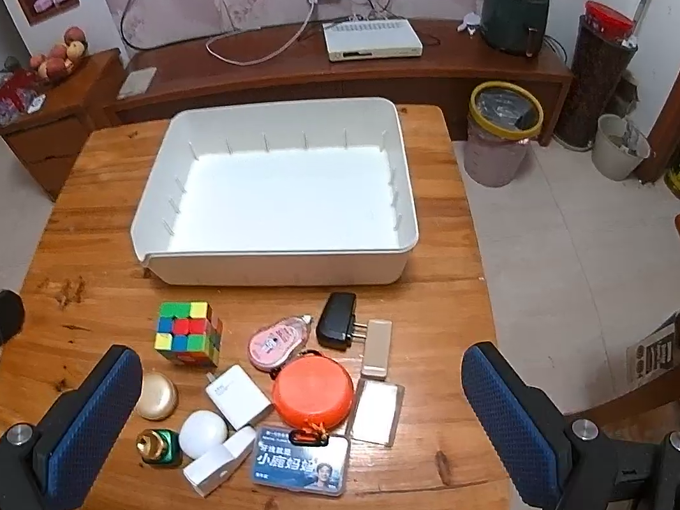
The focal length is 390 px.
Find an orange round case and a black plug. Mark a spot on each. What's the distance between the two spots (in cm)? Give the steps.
Orange round case: at (312, 390), depth: about 33.9 cm
Black plug: at (337, 328), depth: about 39.2 cm
Offset in the image plane: about 5.4 cm
Depth offset = 39.2 - 33.9 = 5.3 cm
Distance = sqrt(offset in the image plane^2 + depth offset^2) = sqrt(5.4^2 + 5.3^2) = 7.6 cm
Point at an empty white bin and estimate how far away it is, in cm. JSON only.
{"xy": [279, 272], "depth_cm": 41.5}
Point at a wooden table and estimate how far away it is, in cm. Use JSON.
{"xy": [87, 199], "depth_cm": 57.2}
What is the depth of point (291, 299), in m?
0.44
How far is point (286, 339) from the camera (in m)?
0.40
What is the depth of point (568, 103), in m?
1.24
